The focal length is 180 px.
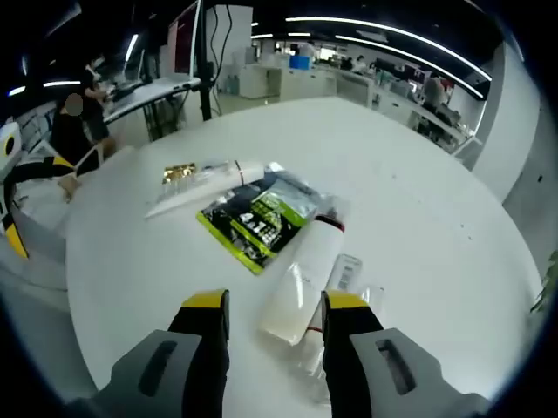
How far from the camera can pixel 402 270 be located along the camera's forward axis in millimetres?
188

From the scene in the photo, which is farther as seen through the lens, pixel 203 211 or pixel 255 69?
pixel 255 69

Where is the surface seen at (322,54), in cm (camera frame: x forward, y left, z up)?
(308.2, -108.1, 363.7)

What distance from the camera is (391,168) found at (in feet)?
1.156

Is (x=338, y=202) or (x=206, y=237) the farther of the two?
(x=338, y=202)

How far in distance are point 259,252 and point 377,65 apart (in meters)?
4.707

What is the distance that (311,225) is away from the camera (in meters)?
0.192

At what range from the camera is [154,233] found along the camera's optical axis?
0.681 feet

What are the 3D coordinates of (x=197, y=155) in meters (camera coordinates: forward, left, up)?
(0.337, 0.157, 0.110)

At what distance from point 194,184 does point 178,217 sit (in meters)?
0.051

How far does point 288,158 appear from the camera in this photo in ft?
1.103

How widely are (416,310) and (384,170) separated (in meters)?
0.290

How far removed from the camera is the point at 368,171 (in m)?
0.329

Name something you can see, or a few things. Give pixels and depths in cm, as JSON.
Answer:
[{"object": "white bottle", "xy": [302, 277], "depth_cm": 14.8}, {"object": "table", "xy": [418, 218], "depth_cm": 25.3}]

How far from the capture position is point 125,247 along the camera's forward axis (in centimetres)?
18.7

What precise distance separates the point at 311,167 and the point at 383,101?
2.019 metres

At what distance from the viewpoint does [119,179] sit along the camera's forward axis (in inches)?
11.14
